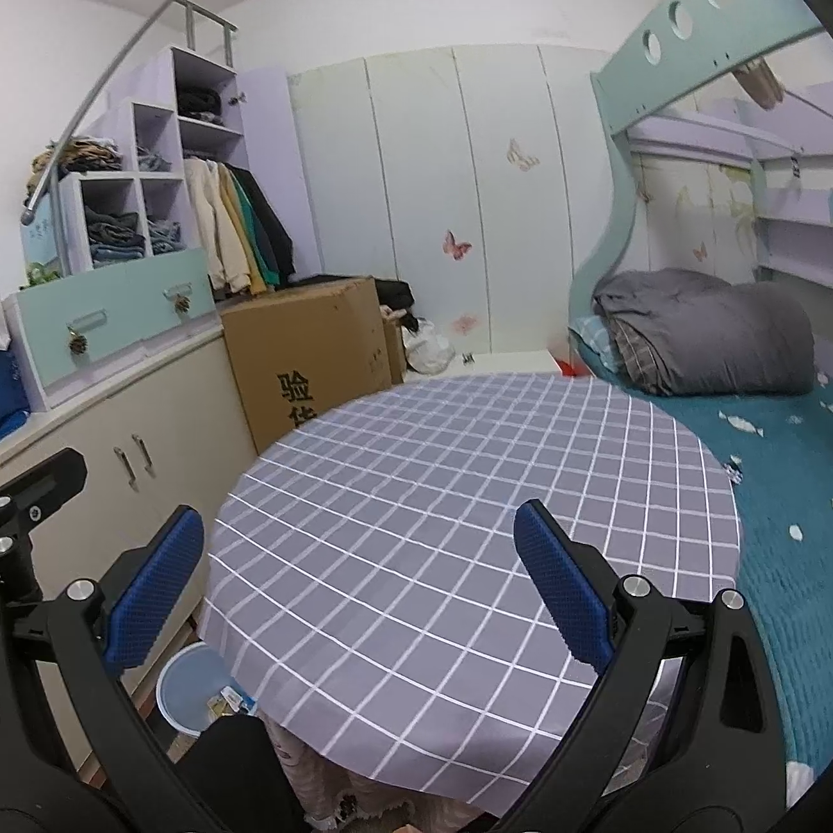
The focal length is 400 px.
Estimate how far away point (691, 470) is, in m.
0.30
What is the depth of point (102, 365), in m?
0.89
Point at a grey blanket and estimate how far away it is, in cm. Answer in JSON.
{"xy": [685, 330], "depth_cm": 89.1}
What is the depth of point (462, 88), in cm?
128.9
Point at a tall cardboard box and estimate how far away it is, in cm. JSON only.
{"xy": [305, 351], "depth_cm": 118.0}
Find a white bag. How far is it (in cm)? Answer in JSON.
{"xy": [429, 351], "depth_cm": 159.0}
